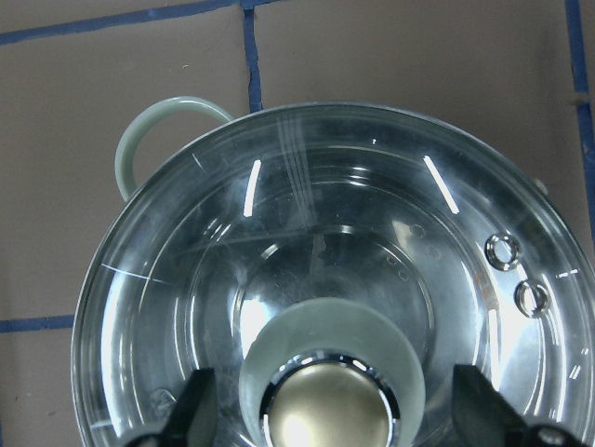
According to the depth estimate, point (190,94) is 34.3 cm from the camera.
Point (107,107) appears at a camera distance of 35.0 cm.
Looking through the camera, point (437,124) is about 19.4 cm away.
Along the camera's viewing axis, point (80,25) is 35.2 cm out.
